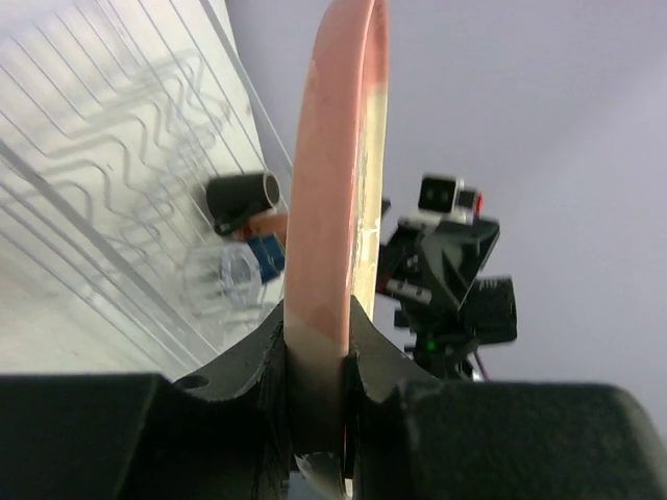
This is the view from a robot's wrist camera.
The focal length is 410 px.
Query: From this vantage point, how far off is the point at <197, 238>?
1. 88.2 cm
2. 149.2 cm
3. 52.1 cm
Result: 3
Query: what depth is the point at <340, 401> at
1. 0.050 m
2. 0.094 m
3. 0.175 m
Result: 2
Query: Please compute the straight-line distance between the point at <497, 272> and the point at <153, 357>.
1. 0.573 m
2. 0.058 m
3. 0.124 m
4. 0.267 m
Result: 1
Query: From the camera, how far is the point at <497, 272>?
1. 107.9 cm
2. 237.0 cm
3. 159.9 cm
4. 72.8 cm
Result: 4
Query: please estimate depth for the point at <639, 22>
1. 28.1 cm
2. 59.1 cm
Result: 2
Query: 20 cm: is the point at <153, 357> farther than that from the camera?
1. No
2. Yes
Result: 2
